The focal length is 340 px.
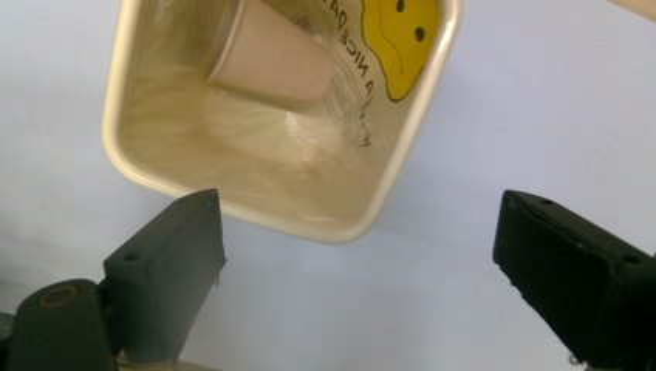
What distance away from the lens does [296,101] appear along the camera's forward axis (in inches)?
11.02

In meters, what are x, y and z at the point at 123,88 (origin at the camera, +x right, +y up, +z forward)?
(-0.099, 0.046, 0.161)

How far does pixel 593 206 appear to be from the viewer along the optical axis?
353 millimetres

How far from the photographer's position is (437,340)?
15.19 inches

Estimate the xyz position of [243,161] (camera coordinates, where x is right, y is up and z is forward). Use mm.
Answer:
(-70, 20, 280)

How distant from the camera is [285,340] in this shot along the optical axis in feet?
1.25

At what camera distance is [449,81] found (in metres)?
0.32

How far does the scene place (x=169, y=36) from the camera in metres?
0.20

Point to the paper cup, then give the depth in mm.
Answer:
(266, 53), 224 mm

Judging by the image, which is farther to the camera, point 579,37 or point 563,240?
point 579,37

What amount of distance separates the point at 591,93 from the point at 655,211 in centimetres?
15.1

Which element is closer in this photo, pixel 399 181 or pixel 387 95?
pixel 387 95

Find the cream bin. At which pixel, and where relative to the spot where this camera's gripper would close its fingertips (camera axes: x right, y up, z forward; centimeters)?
(353, 176), offset (0.9, 1.2, 12.4)

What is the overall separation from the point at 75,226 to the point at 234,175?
0.707 feet

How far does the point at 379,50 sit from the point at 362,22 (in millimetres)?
31

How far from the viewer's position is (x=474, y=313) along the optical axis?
14.91 inches

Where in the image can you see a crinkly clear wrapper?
(345, 93)

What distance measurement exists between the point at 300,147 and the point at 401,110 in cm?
14.6

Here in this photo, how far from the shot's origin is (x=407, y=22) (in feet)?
0.64

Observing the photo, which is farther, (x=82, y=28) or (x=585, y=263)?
(x=82, y=28)
